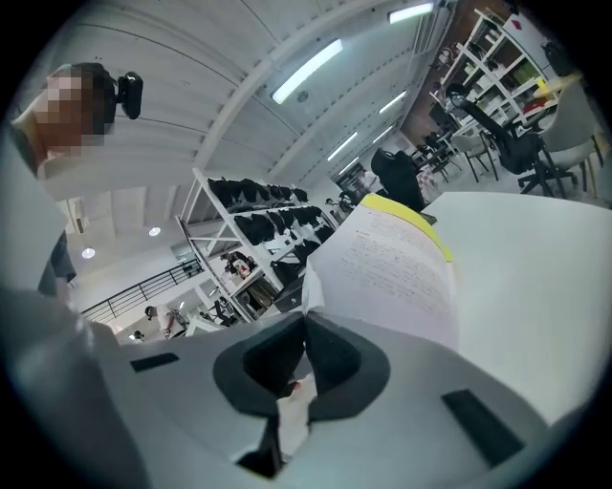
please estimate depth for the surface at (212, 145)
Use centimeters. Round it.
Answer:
145 cm
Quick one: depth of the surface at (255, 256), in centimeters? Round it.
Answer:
90 cm
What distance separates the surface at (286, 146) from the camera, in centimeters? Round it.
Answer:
280 cm
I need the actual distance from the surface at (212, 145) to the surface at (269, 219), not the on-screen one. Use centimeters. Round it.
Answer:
136 cm
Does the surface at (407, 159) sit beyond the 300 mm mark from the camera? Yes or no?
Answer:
yes
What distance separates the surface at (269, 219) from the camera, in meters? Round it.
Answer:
1.19 m
